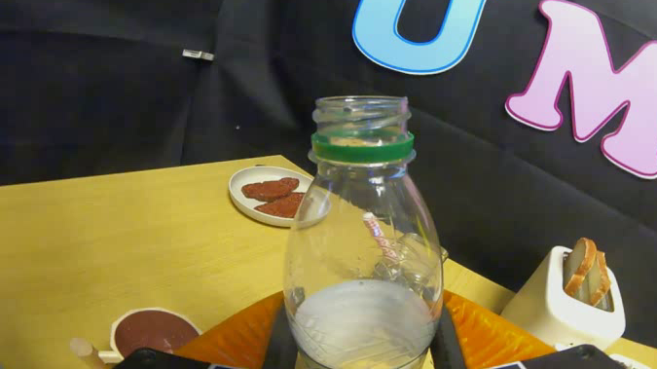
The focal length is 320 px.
### Determine whether the cream toaster or the spot at pixel (348, 40) is closer to the camera. Tell me briefly.
I'd say the cream toaster.

### I'd like the distance from the camera to the spot at pixel (627, 211). Give it in metres. Tell me briefly.
0.394 metres, roughly.

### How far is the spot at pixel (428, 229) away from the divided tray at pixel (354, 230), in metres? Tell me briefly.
I can't find the divided tray in this picture.

### Find the wooden table and give the pixel.
(125, 248)

### I want to know how far the spot at pixel (495, 87) is from the camera. Give it in metres. Tell me briefly.
The depth is 0.515 metres.

